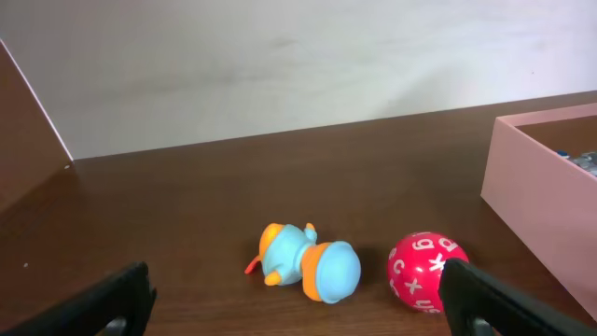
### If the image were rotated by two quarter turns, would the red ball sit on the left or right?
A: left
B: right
A

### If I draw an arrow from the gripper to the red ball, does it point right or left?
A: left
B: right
B

